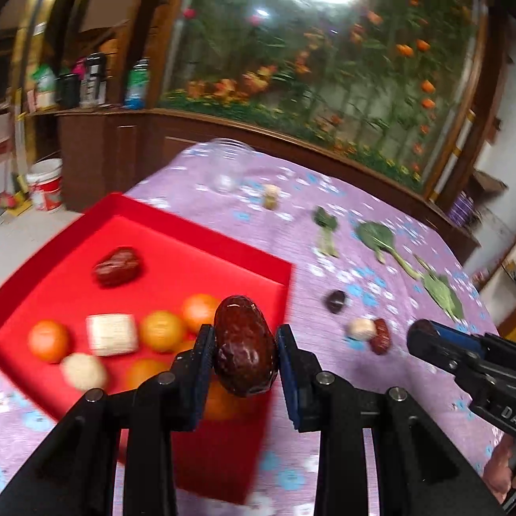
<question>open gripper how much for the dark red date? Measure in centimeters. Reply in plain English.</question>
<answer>I'd put it at 2.7 cm.</answer>
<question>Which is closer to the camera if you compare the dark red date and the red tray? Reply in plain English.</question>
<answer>I'd say the dark red date.</answer>
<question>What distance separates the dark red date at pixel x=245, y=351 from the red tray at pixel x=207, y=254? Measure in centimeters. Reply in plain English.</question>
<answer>Around 19.0 cm, point to point.</answer>
